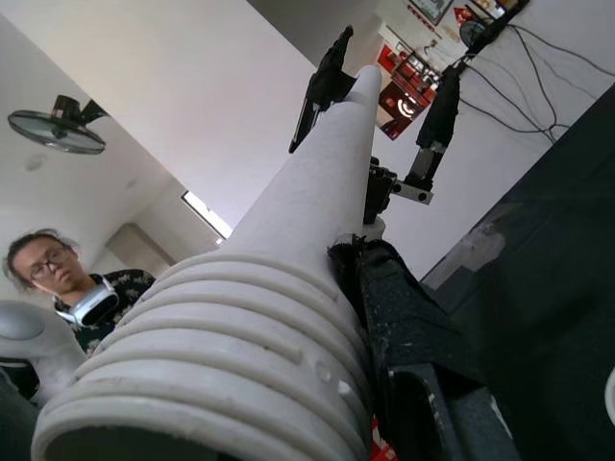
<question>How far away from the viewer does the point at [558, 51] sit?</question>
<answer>1155 mm</answer>
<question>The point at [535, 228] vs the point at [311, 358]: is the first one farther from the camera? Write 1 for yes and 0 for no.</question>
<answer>1</answer>
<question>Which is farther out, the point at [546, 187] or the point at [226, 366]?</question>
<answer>the point at [546, 187]</answer>
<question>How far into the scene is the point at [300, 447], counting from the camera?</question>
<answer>61 mm</answer>
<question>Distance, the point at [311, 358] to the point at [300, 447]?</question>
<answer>14 mm</answer>
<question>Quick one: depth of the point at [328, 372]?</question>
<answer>69 mm</answer>
